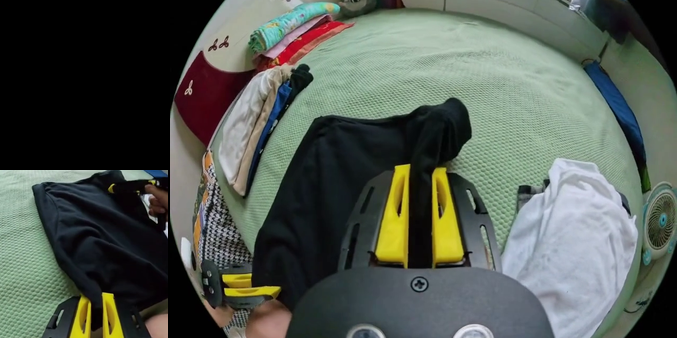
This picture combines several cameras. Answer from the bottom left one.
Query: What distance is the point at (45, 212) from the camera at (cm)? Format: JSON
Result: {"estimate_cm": 25.1}
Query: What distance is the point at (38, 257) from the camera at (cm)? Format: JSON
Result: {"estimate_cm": 20.1}
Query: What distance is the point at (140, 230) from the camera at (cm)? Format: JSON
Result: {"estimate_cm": 24.3}
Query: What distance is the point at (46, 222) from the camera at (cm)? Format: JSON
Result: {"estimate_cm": 23.5}
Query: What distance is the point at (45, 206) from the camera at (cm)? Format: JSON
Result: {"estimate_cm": 26.1}
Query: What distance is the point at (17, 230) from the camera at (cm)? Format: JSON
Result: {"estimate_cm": 23.0}
